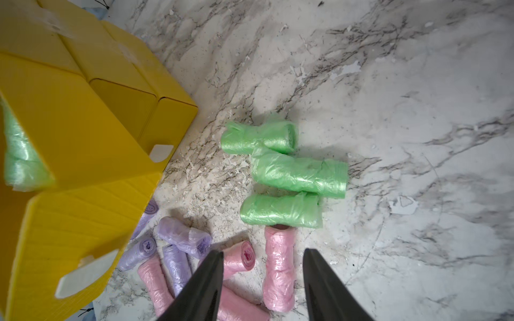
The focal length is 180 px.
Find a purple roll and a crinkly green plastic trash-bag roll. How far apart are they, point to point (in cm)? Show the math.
Purple roll: at (191, 240), depth ≈ 28.8 cm
Crinkly green plastic trash-bag roll: at (281, 171), depth ≈ 21.7 cm
Gap across the image ≈ 17.2 cm
Depth gap = 28.8 - 21.7 = 7.1 cm
Distance = √(gap across the image² + depth gap²) = √(17.2² + 7.1²) = 18.6 cm
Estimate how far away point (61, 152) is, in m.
0.103
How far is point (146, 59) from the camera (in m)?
0.301
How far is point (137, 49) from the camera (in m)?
0.307
